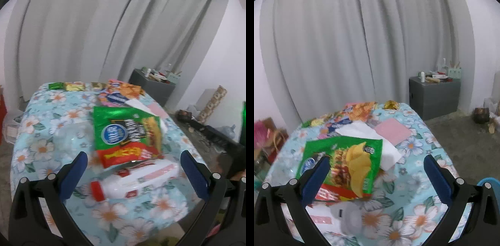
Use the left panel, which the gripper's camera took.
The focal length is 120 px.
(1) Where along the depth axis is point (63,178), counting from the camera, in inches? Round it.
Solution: 3 inches
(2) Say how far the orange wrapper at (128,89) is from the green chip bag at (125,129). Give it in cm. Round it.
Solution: 24 centimeters
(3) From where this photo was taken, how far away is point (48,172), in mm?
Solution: 186 millimeters
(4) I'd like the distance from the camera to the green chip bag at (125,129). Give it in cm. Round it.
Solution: 27 centimeters
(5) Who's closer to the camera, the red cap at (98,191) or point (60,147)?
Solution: The red cap at (98,191)
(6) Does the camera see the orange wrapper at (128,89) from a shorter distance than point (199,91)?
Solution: Yes
